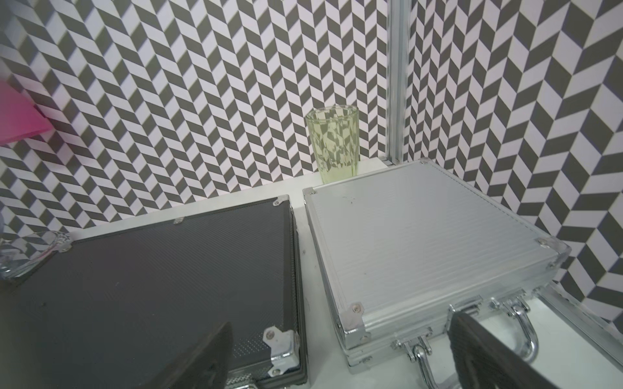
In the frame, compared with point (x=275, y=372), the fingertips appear higher.
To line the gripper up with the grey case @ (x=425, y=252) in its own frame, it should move 9.7 centimeters to the right and 4.7 centimeters down.
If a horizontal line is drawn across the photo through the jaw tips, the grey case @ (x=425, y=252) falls above it.
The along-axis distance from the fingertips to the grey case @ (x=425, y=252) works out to 10.5 centimeters.
